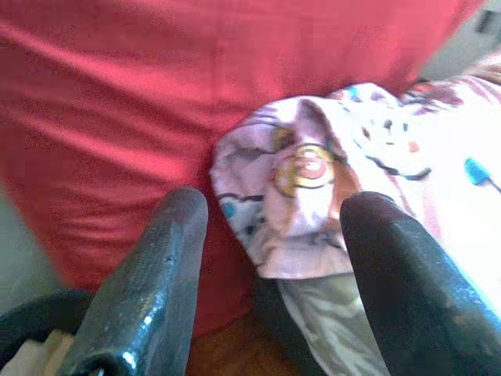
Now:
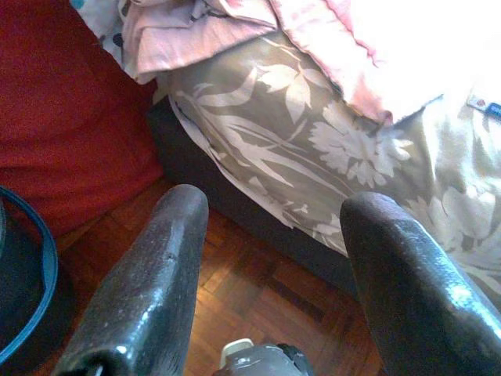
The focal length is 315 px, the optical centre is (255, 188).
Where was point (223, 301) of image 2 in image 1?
out of view
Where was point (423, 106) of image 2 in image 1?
out of view
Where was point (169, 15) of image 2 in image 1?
[297, 241]
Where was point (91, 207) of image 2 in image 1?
hidden
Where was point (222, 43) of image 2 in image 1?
[335, 269]
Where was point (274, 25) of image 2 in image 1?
hidden
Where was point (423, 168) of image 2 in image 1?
out of view
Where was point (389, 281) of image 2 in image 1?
on the gripper
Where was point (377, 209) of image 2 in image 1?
on the gripper
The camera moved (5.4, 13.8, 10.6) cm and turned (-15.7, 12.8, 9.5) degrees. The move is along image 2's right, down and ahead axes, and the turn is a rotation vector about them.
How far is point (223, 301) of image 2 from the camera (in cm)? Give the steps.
Same point in image 1: out of view, so can't triangulate
Estimated depth: about 61.0 cm
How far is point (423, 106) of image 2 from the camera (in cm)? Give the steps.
Same point in image 1: out of view, so can't triangulate
Estimated depth: about 30.3 cm
